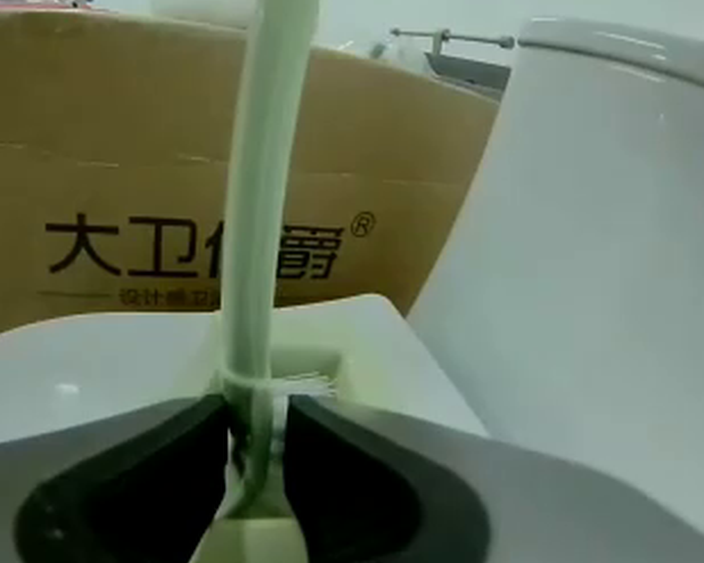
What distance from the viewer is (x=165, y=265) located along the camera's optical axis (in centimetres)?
34.1

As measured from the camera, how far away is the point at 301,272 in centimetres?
46.4

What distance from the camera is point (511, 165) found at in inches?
11.32

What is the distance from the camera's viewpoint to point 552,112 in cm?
24.6

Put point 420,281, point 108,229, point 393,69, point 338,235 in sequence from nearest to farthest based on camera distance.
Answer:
point 108,229
point 393,69
point 338,235
point 420,281

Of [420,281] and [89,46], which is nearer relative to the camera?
[89,46]

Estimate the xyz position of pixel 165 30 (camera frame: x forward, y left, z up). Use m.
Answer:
(0.212, 0.147, 0.212)

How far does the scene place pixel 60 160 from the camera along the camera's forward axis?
0.749 feet

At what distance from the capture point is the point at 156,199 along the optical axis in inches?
11.67

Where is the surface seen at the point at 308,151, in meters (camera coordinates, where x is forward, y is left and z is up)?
(0.357, 0.043, 0.141)

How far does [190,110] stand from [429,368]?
317 mm

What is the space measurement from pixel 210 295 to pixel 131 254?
108 millimetres

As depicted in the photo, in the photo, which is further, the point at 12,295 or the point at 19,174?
the point at 12,295

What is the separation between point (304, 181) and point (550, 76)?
261mm

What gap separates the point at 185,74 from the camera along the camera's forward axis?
24.3 cm

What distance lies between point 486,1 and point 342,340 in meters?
0.625

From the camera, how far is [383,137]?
38.5 cm

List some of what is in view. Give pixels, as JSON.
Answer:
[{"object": "toilet brush", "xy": [281, 117]}]
